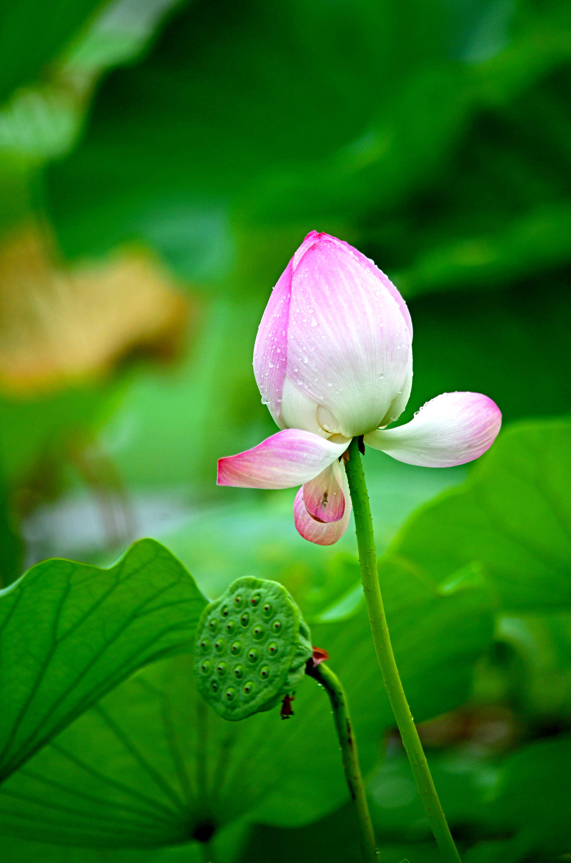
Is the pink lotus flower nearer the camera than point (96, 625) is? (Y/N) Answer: Y.
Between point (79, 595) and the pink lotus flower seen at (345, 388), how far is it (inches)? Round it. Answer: It comes to 11 inches.
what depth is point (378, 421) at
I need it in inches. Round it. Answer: Close to 27 inches.
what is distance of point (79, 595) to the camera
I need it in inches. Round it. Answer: Point (79, 595) sits about 33 inches away.
